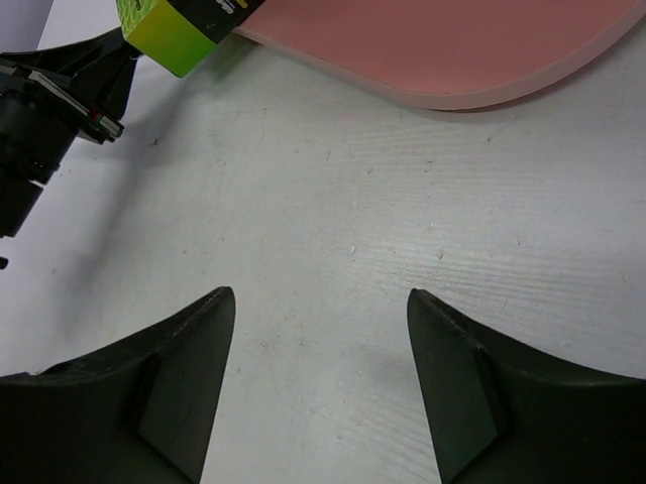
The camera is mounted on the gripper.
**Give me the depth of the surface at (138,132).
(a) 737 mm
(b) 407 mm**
b

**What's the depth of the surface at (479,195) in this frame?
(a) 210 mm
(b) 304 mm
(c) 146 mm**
a

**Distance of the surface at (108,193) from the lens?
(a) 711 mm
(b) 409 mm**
b

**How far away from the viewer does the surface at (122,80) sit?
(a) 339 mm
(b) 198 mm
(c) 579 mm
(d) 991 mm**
a

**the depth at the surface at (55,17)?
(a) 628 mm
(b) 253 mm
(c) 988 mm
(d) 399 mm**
a

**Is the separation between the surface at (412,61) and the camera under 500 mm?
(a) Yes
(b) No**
a

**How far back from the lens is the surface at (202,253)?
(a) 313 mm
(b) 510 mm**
a

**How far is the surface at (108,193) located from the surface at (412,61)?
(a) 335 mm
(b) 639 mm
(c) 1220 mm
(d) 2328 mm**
a

